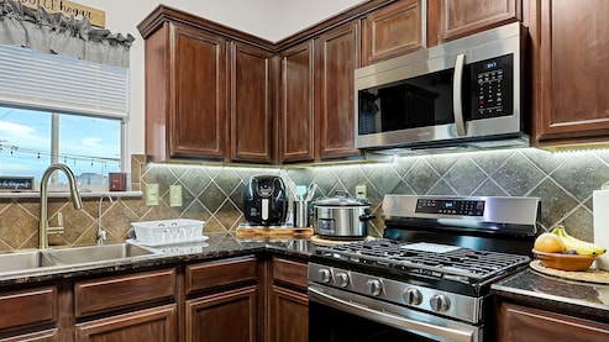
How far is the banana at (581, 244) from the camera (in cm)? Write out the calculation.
Opposite edges: (551, 230), (600, 255)
True size ≈ 20.5 cm
Size in pixels = √((600 − 551)² + (255 − 230)²) = 55 px
Focal length ≈ 370 px
Depth = focal length × true size ÷ size in pixels = 370 × 20.5 ÷ 55 = 137.9 cm
